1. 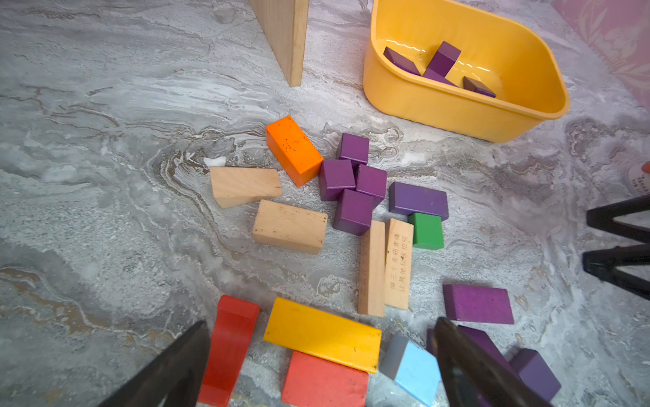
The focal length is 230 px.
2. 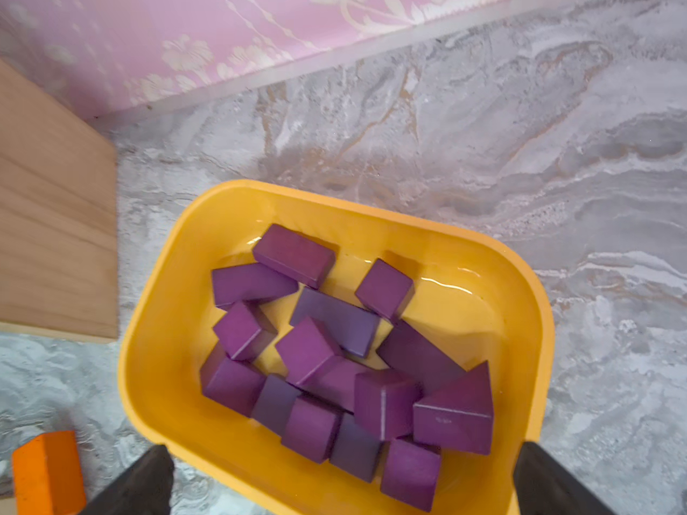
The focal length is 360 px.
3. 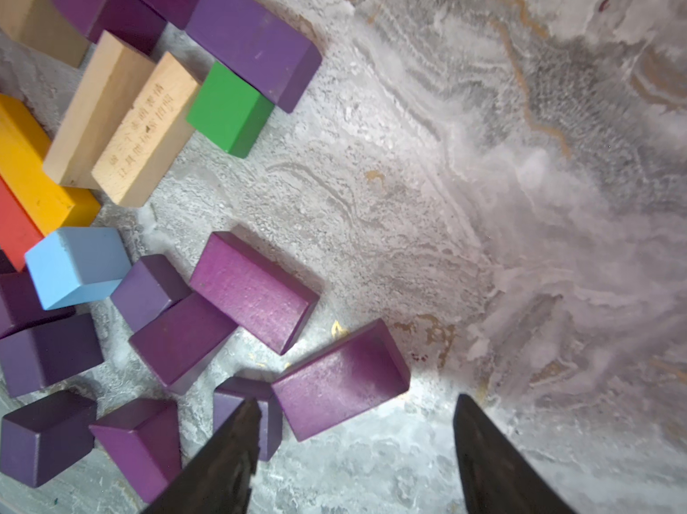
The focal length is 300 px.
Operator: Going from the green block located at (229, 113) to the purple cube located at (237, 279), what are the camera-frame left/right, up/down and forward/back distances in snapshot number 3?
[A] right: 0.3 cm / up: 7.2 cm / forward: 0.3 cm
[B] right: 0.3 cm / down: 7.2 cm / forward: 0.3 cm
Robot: B
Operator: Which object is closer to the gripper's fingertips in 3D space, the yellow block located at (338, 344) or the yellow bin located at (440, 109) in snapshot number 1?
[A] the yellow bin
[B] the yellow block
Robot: B
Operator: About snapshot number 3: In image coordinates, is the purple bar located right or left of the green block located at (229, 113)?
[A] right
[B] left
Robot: A
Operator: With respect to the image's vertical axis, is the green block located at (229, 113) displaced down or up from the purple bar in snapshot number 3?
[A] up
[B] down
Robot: A
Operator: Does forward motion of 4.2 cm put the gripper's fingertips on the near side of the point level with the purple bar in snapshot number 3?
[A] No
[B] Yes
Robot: A
